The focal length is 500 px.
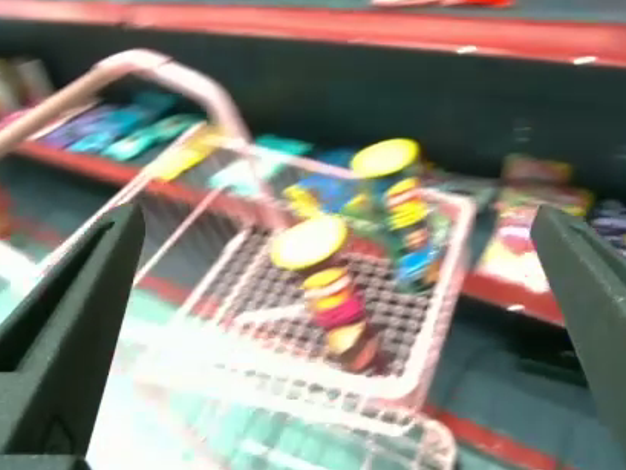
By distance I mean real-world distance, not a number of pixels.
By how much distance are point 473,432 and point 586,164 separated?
22.91 inches

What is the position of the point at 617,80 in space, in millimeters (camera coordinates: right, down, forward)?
(494, -251, 820)

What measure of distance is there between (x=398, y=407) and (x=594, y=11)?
1.510 ft

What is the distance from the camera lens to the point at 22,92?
159.9 cm

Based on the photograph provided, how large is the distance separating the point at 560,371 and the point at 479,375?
169 millimetres

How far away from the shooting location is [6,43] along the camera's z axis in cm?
165.4

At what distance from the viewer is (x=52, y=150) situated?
1356 millimetres

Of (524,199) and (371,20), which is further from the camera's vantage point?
(524,199)

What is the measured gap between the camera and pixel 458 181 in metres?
1.02

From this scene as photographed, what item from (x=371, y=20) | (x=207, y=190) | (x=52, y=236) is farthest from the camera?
(x=52, y=236)

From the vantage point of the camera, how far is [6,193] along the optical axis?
6.796ft

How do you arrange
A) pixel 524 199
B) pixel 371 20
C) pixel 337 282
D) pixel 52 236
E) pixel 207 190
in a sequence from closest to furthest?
pixel 337 282, pixel 371 20, pixel 524 199, pixel 207 190, pixel 52 236

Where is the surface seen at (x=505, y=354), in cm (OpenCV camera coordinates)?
(44.1, 27.5, 114.8)

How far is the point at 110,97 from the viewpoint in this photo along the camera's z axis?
4.948ft

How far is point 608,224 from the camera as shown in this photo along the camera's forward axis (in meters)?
0.84

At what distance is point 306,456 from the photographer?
1.12 meters

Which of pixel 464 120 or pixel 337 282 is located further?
pixel 464 120

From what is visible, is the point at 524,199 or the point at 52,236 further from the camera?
the point at 52,236

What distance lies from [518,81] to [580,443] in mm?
715

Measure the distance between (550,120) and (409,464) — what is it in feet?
2.42

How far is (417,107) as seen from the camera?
1035mm

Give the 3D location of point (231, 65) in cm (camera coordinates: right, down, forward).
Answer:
(-19.8, -41.3, 121.7)

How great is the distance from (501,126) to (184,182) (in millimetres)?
694
